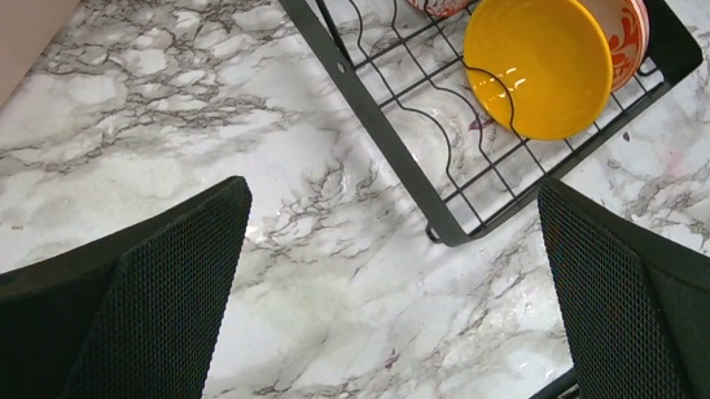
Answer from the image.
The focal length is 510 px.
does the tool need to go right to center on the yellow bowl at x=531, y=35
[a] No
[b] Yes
[b] Yes
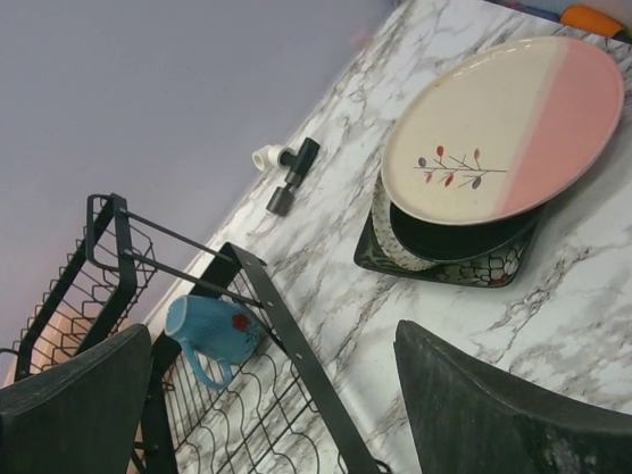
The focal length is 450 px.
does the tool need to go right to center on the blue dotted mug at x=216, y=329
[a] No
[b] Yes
[a] No
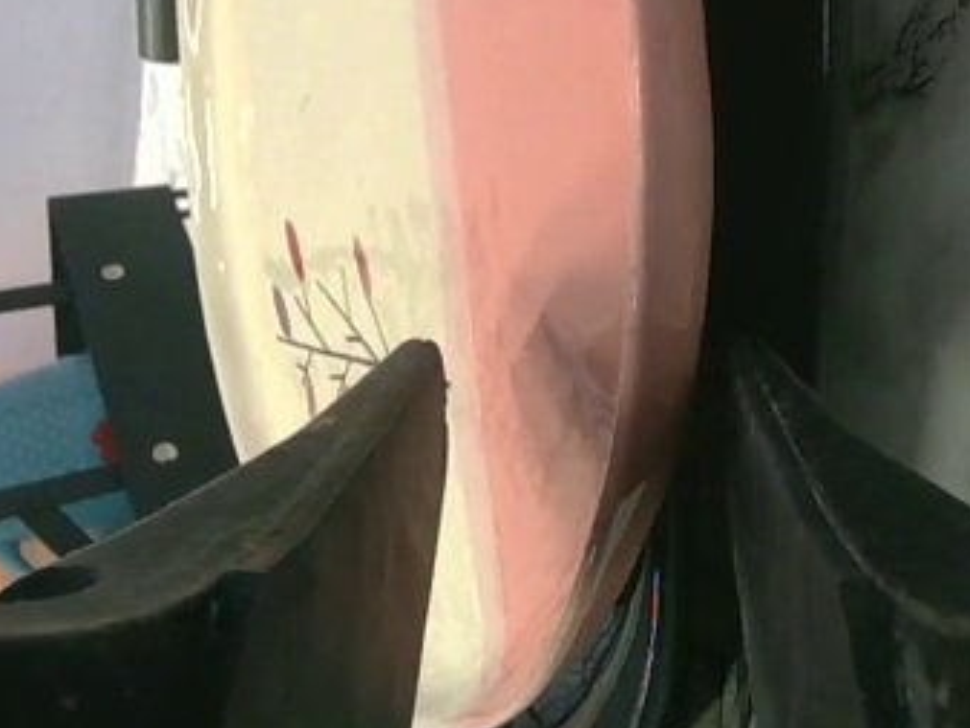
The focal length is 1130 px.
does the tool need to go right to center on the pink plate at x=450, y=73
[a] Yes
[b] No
[b] No
